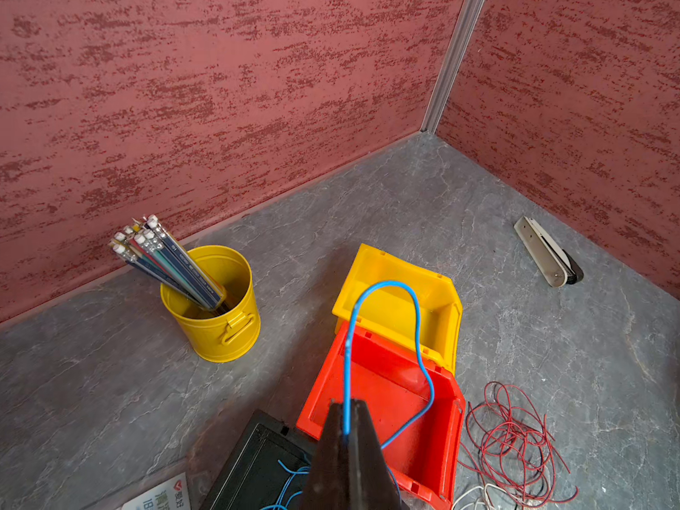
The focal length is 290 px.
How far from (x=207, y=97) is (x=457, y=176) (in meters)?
0.566

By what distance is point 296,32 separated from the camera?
1.371 feet

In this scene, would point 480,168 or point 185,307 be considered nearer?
point 185,307

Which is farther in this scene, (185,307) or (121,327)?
(121,327)

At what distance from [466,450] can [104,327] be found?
49.2 cm

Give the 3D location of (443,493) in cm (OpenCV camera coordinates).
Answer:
(10.8, 23.2, 29.7)

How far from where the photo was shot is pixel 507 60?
0.642 m

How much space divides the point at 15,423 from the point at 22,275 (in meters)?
0.168

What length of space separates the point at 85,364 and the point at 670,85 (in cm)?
98.7

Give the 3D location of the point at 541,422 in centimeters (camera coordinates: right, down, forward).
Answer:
(26.2, 20.3, 36.6)

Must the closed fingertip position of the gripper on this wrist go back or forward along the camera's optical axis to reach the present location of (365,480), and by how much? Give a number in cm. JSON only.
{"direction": "back", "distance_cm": 3.3}

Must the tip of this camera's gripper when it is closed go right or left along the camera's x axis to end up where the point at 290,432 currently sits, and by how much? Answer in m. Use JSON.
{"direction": "left", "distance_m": 0.050}

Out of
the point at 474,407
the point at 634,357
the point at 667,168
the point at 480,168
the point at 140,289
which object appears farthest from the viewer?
the point at 480,168

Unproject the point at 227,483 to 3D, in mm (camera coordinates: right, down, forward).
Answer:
(-98, 187, 255)

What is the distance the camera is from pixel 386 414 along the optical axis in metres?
0.369

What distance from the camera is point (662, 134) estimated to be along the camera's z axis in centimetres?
51.3

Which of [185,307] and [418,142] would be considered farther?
[418,142]

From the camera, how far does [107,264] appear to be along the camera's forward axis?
0.451m

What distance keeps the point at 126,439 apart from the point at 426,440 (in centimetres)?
34.6

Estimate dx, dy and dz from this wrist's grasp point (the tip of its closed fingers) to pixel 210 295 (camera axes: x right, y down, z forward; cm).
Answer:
(-15.0, -0.7, 23.6)

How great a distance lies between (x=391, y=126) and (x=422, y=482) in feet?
2.297

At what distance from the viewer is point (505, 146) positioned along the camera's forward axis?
0.725 metres

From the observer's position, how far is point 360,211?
58.7 cm

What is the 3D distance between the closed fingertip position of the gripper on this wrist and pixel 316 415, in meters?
0.288

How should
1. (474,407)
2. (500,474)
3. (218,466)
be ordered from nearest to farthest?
(218,466) → (500,474) → (474,407)

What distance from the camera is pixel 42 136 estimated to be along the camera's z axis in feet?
1.011

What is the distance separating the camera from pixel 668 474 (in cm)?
37.1
